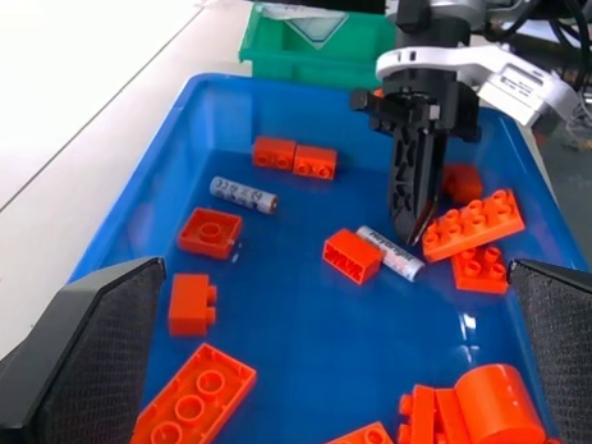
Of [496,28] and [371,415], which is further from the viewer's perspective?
[496,28]

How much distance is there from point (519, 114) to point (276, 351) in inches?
6.94

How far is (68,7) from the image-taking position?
61.5 centimetres

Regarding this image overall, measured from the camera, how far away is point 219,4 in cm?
68.7

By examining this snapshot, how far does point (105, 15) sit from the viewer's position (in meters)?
0.603

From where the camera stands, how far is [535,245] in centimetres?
27.0

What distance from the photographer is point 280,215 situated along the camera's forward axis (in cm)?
33.7

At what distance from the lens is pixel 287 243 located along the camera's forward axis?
317 millimetres

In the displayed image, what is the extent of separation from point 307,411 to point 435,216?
0.171 m

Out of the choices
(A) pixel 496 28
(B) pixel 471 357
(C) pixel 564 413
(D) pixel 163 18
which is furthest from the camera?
(D) pixel 163 18

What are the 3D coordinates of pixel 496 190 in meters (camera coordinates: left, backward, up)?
(-0.132, -0.329, 0.021)

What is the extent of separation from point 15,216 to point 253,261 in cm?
16.0

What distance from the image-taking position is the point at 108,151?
1.254 ft

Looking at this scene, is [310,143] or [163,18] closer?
[310,143]

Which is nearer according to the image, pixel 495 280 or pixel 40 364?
pixel 40 364

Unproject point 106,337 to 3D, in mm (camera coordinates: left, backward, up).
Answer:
(28, -73, -17)

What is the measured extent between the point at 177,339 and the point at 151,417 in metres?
0.048

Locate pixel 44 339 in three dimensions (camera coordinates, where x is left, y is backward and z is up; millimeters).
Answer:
(34, -66, -16)

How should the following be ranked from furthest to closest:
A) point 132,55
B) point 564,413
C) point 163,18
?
point 163,18 > point 132,55 > point 564,413

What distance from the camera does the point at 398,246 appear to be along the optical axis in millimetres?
306

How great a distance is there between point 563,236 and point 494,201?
0.055 metres

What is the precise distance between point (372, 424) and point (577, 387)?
0.494 ft

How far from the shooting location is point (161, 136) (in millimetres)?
298
